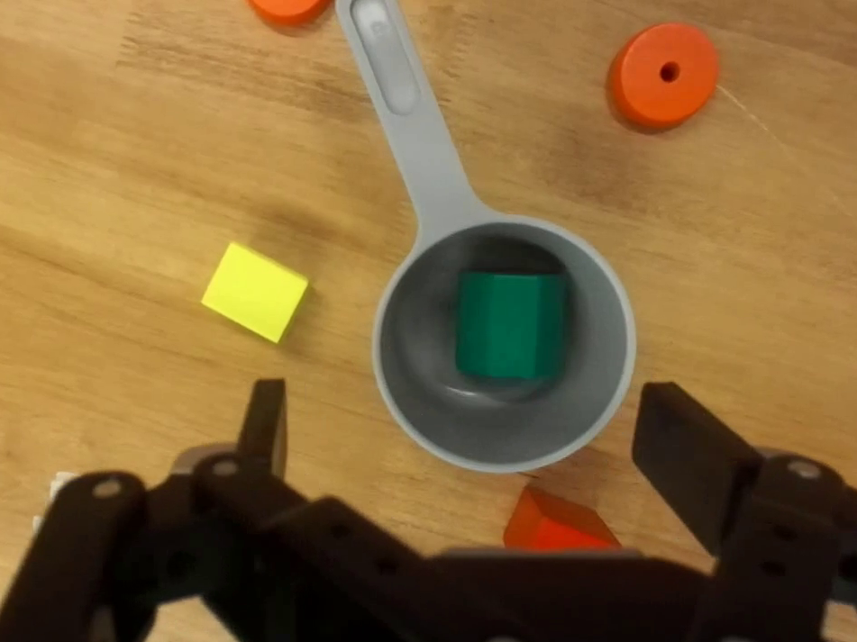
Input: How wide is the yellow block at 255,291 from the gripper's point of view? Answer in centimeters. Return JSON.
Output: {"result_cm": 3.4}
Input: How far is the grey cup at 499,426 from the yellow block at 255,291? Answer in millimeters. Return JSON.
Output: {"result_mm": 107}
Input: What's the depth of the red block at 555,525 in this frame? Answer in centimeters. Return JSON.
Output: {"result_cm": 25.1}
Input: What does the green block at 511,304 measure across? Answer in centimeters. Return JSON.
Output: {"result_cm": 3.8}
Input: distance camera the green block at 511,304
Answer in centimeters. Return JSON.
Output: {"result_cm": 23.3}
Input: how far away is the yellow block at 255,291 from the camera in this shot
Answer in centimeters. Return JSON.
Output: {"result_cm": 25.2}
